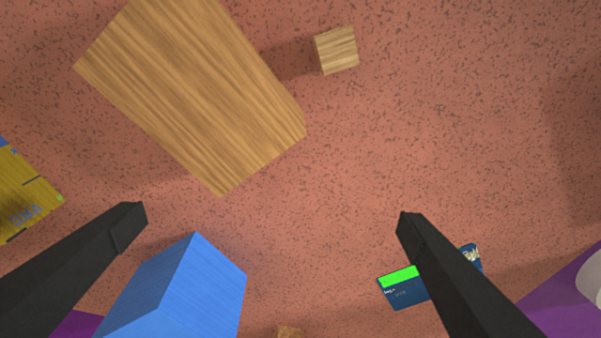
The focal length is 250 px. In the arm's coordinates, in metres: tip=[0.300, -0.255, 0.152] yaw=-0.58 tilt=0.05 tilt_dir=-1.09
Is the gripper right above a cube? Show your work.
Cube: pixel (336, 50)
Going straight down, the gripper lands at: (278, 153)
Error right in the image ≈ 0.027 m
Error up in the image ≈ 0.061 m
Image right, in the arm's axes = (cos(yaw), sin(yaw)) = (cos(-0.58), sin(-0.58)) = (0.836, -0.548)
Image up, in the arm's axes = (-sin(yaw), cos(yaw)) = (0.548, 0.836)
Move = error right * image right + error up * image up = 0.027 * (0.836, -0.548) + 0.061 * (0.548, 0.836) = (0.056, 0.036) m
New position = tip + move = (0.300, -0.255) + (0.056, 0.036) = (0.356, -0.219) m
Length of the move = sqrt(0.056^2 + 0.036^2) = 0.067 m
Lined up (within 0.02 m)? 0.067 >= 0.02, so no
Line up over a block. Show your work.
Block: pixel (194, 88)
Going straight down, the gripper lands at: (278, 153)
Error right in the image ≈ -0.032 m
Error up in the image ≈ 0.045 m
Image right, in the arm's axes = (cos(yaw), sin(yaw)) = (cos(-0.58), sin(-0.58)) = (0.836, -0.548)
Image up, in the arm's axes = (-sin(yaw), cos(yaw)) = (0.548, 0.836)
Move = error right * image right + error up * image up = -0.032 * (0.836, -0.548) + 0.045 * (0.548, 0.836) = (-0.002, 0.055) m
New position = tip + move = (0.300, -0.255) + (-0.002, 0.055) = (0.298, -0.200) m
Length of the move = sqrt((-0.002)^2 + 0.055^2) = 0.055 m
Already lined up (within 0.02 m)? 0.055 >= 0.02, so no
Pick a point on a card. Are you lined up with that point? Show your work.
Card: pixel (409, 284)
Going straight down, the gripper lands at: (278, 153)
Error right in the image ≈ 0.116 m
Error up in the image ≈ -0.126 m
Image right, in the arm's axes = (cos(yaw), sin(yaw)) = (cos(-0.58), sin(-0.58)) = (0.836, -0.548)
Image up, in the arm's axes = (-sin(yaw), cos(yaw)) = (0.548, 0.836)
Move = error right * image right + error up * image up = 0.116 * (0.836, -0.548) + (-0.126) * (0.548, 0.836) = (0.028, -0.169) m
New position = tip + move = (0.300, -0.255) + (0.028, -0.169) = (0.328, -0.424) m
Length of the move = sqrt(0.028^2 + (-0.169)^2) = 0.171 m
Lined up (within 0.02 m)? 0.171 >= 0.02, so no
